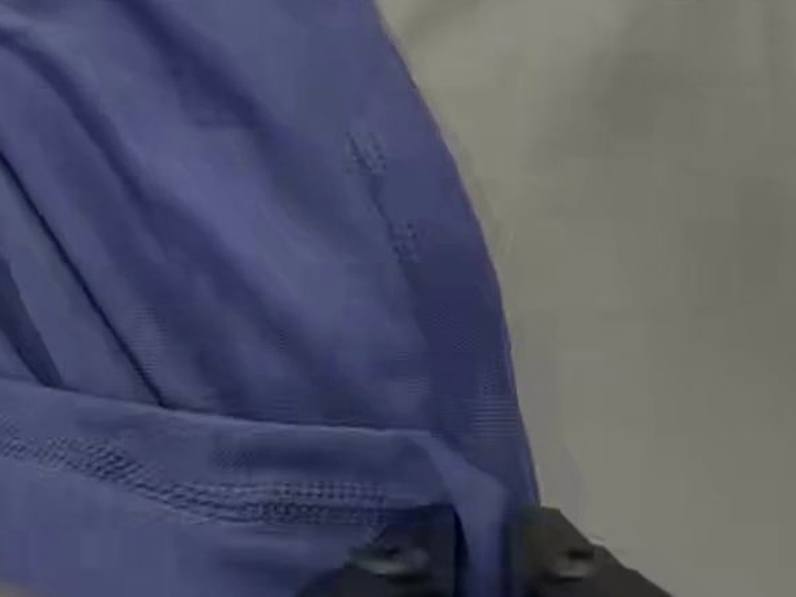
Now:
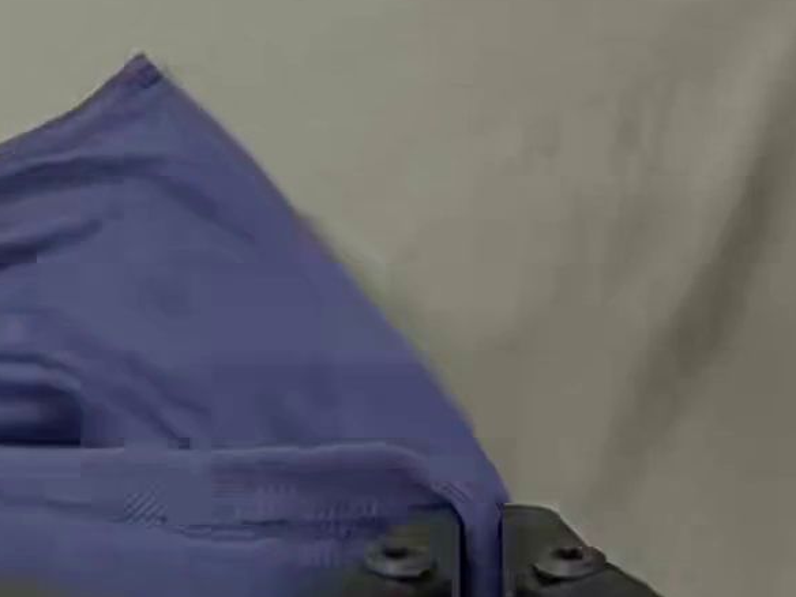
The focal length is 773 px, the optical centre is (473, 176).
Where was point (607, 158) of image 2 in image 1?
out of view
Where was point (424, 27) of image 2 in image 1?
out of view
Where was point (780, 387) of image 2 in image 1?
out of view
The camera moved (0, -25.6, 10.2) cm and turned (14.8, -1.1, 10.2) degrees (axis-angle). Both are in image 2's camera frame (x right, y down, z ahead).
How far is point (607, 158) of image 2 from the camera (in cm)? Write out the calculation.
Match in image 1: out of view, so can't triangulate
Depth by eye ≈ 31.2 cm
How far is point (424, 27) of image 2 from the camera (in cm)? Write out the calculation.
Match in image 1: out of view, so can't triangulate
Depth by eye ≈ 39.6 cm
